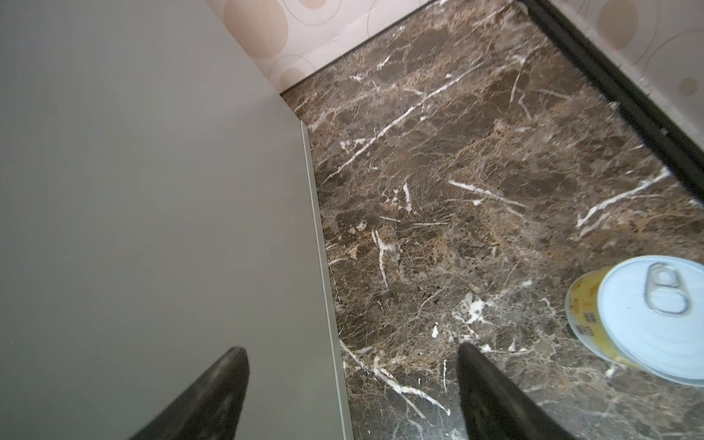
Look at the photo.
Determine whether the can seen at (634, 306) is within 380 mm of the end-effector fingertips.
Options: No | Yes
Yes
